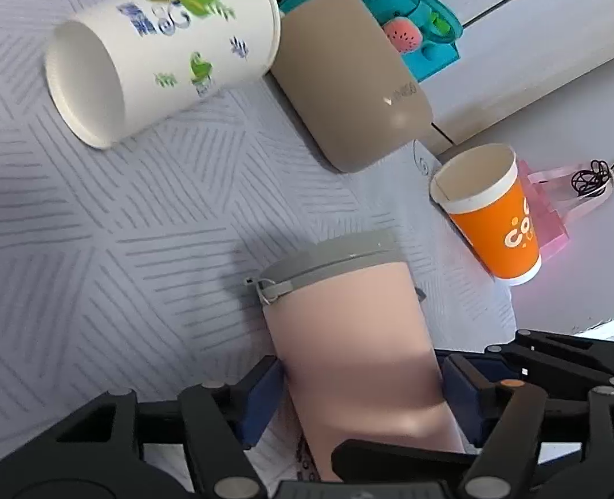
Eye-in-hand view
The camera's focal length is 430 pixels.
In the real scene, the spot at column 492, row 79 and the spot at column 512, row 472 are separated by one hundred ten centimetres, point to point.
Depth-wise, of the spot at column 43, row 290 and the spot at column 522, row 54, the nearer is the spot at column 43, row 290.
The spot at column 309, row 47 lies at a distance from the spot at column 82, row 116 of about thirteen centimetres.
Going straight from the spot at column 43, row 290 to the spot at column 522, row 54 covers one hundred eight centimetres.
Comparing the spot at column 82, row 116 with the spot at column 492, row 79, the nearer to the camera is the spot at column 82, row 116.
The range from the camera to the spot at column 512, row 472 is six centimetres.
